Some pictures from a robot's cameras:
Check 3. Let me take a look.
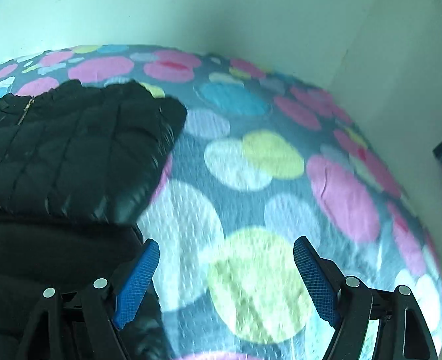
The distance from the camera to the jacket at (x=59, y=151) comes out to 13cm.
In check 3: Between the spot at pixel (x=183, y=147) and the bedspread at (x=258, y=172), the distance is 9cm.
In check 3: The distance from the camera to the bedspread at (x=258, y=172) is 25cm.
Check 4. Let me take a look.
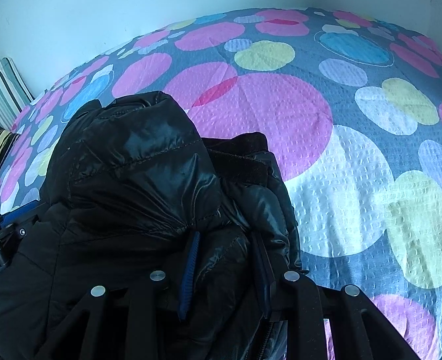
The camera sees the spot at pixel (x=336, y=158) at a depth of 16cm.
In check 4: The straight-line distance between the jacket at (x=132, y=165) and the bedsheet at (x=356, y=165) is 17cm.
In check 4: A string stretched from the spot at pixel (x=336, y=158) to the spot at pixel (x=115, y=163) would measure 17cm.
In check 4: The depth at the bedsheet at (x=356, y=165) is 15cm.
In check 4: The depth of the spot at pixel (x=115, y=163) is 10cm.
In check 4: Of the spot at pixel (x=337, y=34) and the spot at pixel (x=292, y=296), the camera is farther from the spot at pixel (x=337, y=34).
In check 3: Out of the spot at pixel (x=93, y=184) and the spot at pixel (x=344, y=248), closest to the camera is the spot at pixel (x=93, y=184).
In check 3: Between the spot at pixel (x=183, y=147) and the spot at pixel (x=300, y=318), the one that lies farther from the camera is the spot at pixel (x=183, y=147).
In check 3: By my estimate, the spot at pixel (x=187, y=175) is 21cm from the camera.
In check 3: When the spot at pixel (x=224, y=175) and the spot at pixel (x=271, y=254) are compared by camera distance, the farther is the spot at pixel (x=224, y=175).
